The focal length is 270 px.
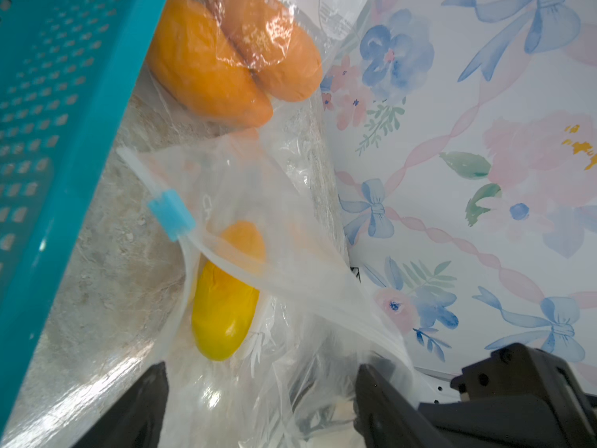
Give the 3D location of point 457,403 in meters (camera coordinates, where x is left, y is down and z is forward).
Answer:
(-0.073, 0.079, 0.135)

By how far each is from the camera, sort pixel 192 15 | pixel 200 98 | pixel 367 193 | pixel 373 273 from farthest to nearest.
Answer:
pixel 373 273
pixel 367 193
pixel 200 98
pixel 192 15

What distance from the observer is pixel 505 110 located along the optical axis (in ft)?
1.763

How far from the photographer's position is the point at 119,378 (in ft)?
0.646

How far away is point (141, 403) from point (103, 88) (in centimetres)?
11.4

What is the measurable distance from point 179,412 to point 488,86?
0.679 meters

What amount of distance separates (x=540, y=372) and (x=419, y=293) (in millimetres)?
597

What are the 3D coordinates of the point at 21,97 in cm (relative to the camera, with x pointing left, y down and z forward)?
(14.9, -6.4, 12.3)

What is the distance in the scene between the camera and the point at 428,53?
21.99 inches

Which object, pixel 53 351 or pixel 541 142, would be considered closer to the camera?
pixel 53 351

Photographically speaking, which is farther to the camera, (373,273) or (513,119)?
(373,273)

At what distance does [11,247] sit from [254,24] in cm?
21.8

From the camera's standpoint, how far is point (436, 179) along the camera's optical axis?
617 mm

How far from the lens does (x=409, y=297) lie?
0.725m

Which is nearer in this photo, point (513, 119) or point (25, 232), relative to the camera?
point (25, 232)

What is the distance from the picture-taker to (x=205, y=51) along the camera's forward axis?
19.8cm

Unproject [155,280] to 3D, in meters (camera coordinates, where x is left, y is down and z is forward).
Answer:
(0.133, 0.049, 0.229)

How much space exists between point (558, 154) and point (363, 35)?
41.1 cm

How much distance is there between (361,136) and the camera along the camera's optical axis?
0.654 metres

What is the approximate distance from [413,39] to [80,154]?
0.642 metres

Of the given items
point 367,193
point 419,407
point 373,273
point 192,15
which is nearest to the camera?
point 419,407

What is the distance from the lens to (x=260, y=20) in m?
0.213

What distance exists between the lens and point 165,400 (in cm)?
8.8
